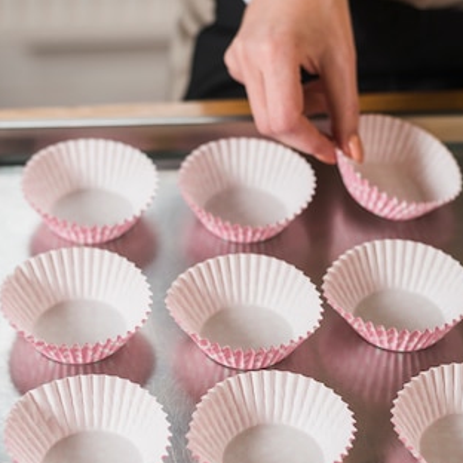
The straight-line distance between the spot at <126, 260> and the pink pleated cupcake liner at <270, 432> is 0.110 m.
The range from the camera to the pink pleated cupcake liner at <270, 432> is 0.778 m.
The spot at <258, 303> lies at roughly 0.833 m from the camera.
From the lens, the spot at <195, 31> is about 1.002 m away.
